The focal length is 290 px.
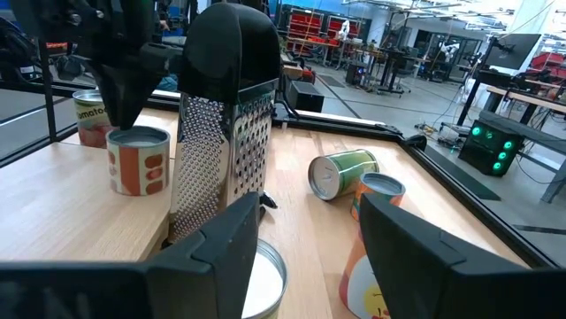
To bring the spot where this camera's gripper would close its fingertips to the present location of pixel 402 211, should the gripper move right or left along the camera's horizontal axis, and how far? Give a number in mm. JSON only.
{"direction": "right", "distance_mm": 25}

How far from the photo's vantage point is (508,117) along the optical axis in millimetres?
3883

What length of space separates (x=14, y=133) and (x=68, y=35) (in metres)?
0.38

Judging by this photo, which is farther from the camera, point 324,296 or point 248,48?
point 324,296

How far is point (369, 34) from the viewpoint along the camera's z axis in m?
4.80

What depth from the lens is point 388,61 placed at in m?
4.77

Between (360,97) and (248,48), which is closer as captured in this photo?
(248,48)

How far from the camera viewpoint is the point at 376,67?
490.5cm

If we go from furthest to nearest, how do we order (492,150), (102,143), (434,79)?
(434,79) > (492,150) > (102,143)

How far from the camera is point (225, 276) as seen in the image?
0.07 metres

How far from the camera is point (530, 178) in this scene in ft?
11.37

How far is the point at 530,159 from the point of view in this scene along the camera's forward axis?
3.60 meters

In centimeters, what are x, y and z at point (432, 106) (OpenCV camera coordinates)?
(241.5, -83.7, 458.3)

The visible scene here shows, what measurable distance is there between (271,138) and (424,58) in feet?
16.46

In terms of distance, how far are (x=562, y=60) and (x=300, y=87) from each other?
346.8cm

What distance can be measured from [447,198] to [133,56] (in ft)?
1.79

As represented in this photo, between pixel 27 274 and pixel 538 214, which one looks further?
pixel 538 214

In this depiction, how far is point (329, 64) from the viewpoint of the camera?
4997 millimetres

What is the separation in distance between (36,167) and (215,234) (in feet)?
1.19

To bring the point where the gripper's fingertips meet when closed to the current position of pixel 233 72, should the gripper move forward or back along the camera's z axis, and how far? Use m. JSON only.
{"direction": "forward", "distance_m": 0.114}

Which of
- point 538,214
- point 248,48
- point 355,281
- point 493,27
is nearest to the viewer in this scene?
point 248,48

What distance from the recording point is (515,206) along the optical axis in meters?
2.72

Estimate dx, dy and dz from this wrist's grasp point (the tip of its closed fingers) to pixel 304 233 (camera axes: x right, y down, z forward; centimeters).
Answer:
(1.8, 7.7, 25.6)

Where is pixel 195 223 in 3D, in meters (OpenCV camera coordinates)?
(-0.088, 0.065, 0.284)

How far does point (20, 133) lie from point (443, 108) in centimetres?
514.3

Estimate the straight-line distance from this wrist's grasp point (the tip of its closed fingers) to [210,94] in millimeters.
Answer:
159

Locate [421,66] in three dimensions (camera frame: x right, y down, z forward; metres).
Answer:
(2.405, -1.587, 4.909)
